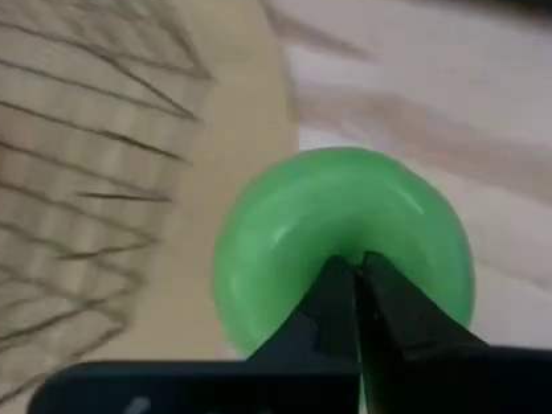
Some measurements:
- Quick one: the spot at (x=201, y=183) or the spot at (x=510, y=328), which is farther out from the camera?
- The spot at (x=201, y=183).
- Is the spot at (x=416, y=226) located more distant from the camera compared to the spot at (x=498, y=167)? (yes/no)
- No.
- I'd like to know the distance between the spot at (x=212, y=204) and the spot at (x=510, y=328). Measure in inches.
- 7.2 in.
- Guess how far the spot at (x=212, y=204) is from the lens. Measure in inches.
- 10.4 in.
- What's the distance to the spot at (x=449, y=135) from the camera position in inches?
- 9.3 in.
- Find out if the spot at (x=178, y=209) is farther than 20 in from the camera
(yes/no)
- No.
- How long would a straight line from the spot at (x=416, y=226) to the spot at (x=178, y=209) be in inches?
- 7.3 in.
